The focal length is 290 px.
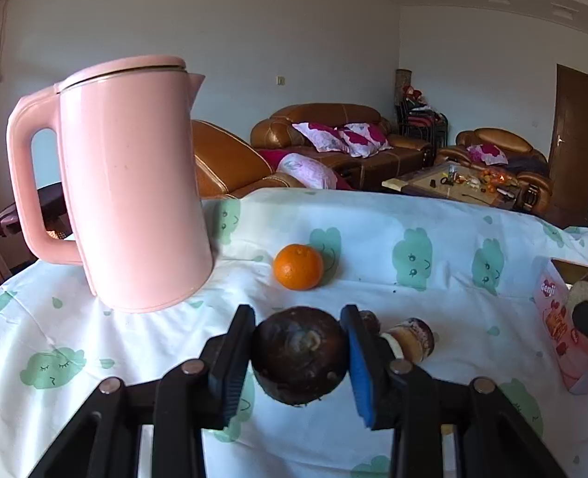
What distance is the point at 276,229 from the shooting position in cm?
30.4

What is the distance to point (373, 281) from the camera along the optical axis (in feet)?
0.900

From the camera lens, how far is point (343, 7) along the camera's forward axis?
267.2 cm

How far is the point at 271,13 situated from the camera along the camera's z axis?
2.139 metres

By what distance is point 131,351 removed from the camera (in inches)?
7.32

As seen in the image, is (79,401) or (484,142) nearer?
(79,401)

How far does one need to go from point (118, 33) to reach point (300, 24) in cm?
188.0

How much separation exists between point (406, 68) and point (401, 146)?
1847mm

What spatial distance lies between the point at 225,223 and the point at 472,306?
279 mm

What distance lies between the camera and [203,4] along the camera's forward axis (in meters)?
1.691

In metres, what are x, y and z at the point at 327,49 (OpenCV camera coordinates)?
(0.388, -2.232, 2.790)

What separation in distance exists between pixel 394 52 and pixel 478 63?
4.522 ft

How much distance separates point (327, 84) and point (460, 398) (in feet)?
11.377

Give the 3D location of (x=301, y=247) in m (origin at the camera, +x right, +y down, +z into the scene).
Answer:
(0.007, 0.008, 0.267)

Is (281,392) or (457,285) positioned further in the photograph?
(457,285)

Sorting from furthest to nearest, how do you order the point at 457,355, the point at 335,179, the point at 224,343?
the point at 335,179 → the point at 457,355 → the point at 224,343

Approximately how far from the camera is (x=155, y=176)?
201 millimetres

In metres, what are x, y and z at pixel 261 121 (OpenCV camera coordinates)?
(-0.316, -1.141, 2.582)

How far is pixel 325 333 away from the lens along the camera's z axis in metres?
0.097

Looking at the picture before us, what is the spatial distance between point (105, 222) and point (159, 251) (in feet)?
0.175

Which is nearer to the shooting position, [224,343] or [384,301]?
[224,343]

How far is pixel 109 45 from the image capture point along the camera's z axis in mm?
1363

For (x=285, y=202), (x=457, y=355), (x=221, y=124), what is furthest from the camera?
(x=221, y=124)
